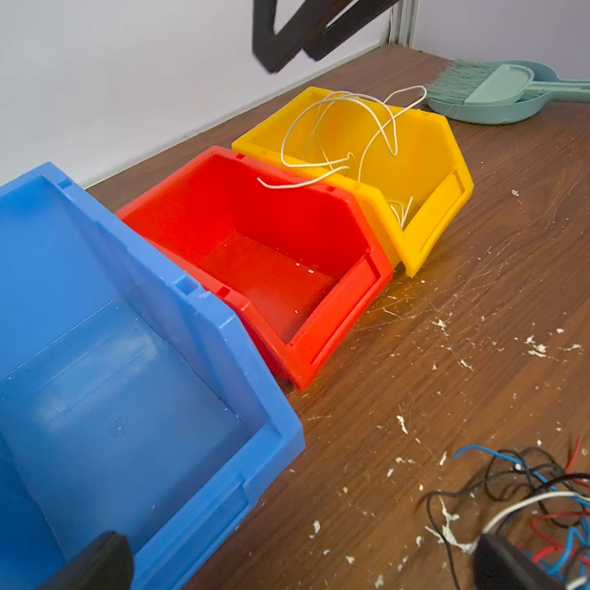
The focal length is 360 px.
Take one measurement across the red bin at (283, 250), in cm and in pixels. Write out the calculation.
Actual size: about 18.7 cm
Edges: (191, 162), (353, 324)
Size in the image = sqrt((353 - 191)^2 + (324 - 162)^2) = 229 px
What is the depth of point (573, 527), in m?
0.201
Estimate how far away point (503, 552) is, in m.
0.080
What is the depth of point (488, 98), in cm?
44.0
